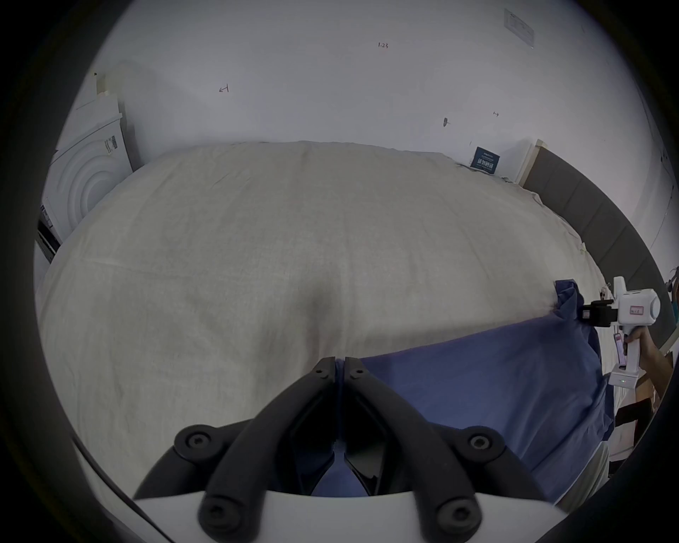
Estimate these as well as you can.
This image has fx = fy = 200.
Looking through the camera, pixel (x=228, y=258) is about 236 millimetres away.
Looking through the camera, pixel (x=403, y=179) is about 466 millimetres away.
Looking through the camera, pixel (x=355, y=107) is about 646 millimetres away.
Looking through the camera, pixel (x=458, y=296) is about 235 millimetres away.
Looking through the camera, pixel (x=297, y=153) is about 543 millimetres away.
